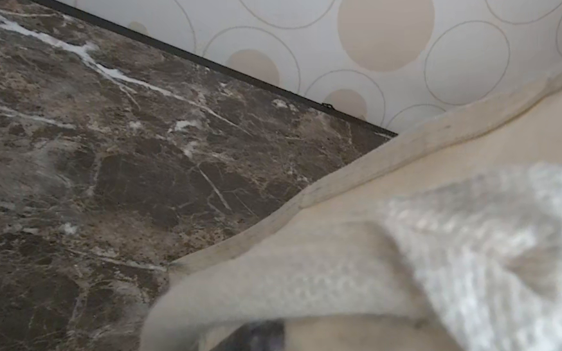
Is the spot at pixel (186,244) in front of the spot at pixel (379,58), as seen from the camera? Yes or no?

yes

Can you tell how far the spot at pixel (521,20) is from the camera, in meters? Just the number.

0.460

i need the depth for the spot at pixel (204,233)
Report lengths in meters. Just the number.

0.367

Does the camera see the spot at pixel (51,222) from a shorter distance than the spot at pixel (191,181)? Yes or no?

yes

Please estimate how far the spot at pixel (186,244) lies from the spot at pixel (204,233). Report lengths in meters. Just the number.

0.017

